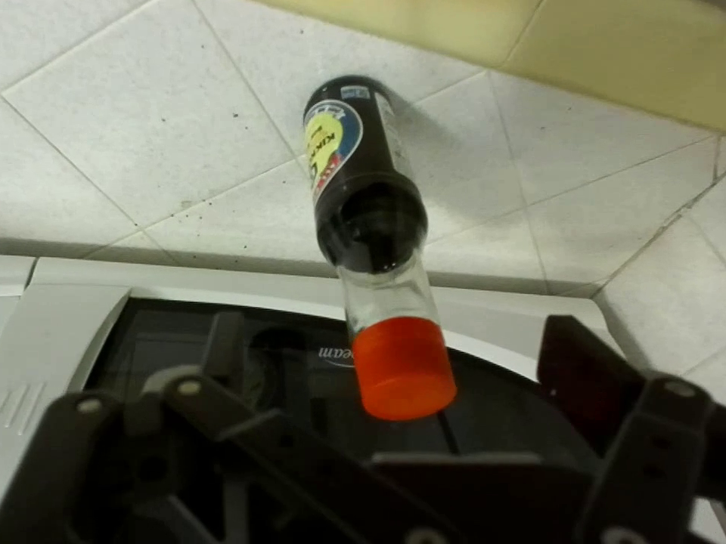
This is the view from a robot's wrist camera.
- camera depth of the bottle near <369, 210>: 220 millimeters
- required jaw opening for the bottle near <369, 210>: 40 millimeters
